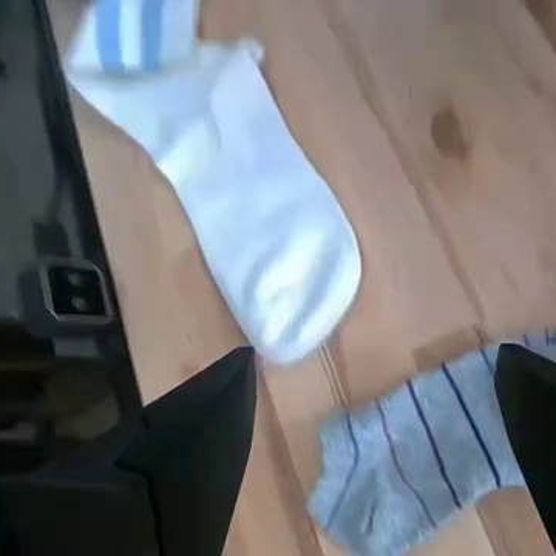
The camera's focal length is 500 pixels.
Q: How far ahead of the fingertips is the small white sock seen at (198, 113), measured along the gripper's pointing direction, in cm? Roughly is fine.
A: 26 centimetres
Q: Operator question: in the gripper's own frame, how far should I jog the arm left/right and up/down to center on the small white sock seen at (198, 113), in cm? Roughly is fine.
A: left: 10 centimetres, then up: 4 centimetres
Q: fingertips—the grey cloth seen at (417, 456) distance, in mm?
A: 149 millimetres
